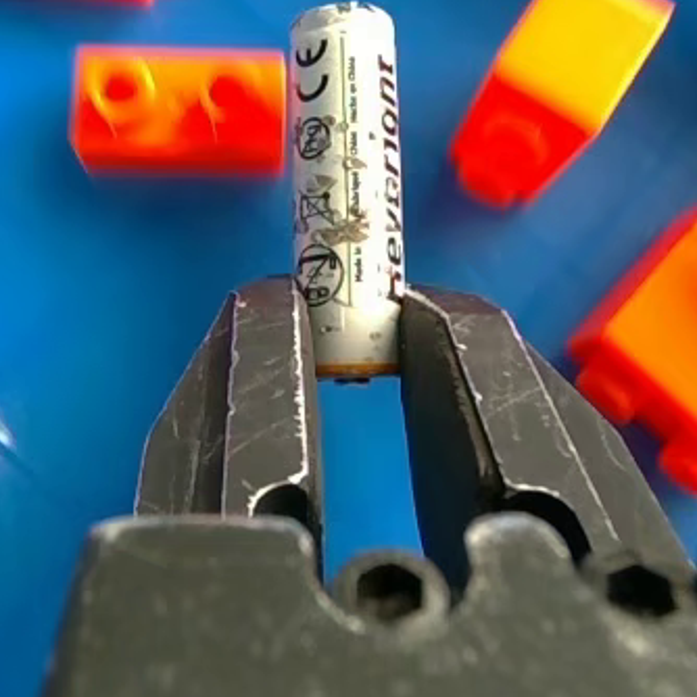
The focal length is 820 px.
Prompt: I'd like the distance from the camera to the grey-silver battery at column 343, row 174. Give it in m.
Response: 0.102 m from the camera.

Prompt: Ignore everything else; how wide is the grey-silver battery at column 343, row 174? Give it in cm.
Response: 1.4 cm, roughly.

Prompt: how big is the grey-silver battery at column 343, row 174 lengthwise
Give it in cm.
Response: 4.8 cm or so.

